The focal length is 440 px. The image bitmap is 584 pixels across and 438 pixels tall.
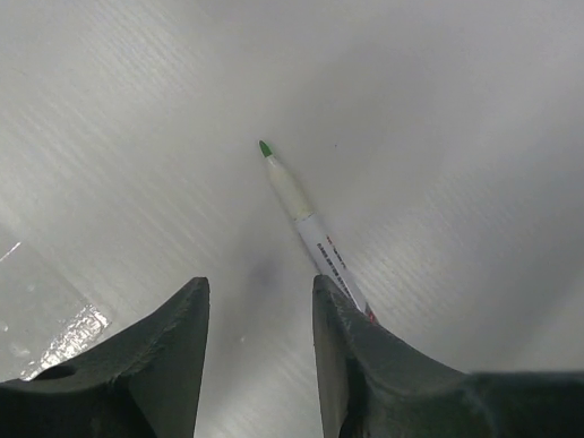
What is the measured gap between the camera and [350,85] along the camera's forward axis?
18.5cm

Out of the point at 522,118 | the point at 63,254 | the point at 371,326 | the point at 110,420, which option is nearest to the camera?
the point at 110,420

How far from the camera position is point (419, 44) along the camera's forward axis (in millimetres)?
188

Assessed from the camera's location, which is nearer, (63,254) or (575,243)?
(63,254)

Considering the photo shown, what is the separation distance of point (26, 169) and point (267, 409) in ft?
0.45

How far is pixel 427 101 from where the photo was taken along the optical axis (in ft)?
0.62

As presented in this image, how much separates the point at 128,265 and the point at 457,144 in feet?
0.48

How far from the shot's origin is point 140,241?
0.18 m

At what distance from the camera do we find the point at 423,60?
188mm

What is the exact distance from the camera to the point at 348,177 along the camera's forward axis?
7.31 inches

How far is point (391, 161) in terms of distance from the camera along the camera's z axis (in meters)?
0.19

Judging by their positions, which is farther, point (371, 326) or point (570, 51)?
point (570, 51)

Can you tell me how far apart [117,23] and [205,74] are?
40mm

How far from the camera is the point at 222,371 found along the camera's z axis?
0.18 m

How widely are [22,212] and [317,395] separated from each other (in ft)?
0.46

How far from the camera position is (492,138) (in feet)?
0.63

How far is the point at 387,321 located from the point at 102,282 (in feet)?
0.39

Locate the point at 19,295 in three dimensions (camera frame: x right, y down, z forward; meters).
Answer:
(-0.107, 0.030, 0.171)

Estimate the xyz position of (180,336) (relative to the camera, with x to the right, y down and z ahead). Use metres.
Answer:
(-0.025, 0.026, 0.097)

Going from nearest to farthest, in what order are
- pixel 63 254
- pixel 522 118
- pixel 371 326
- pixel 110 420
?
pixel 110 420
pixel 371 326
pixel 63 254
pixel 522 118

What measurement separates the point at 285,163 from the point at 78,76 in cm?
8.9

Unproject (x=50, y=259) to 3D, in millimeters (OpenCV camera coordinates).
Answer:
(-96, 16, 172)

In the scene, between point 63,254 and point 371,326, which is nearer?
point 371,326
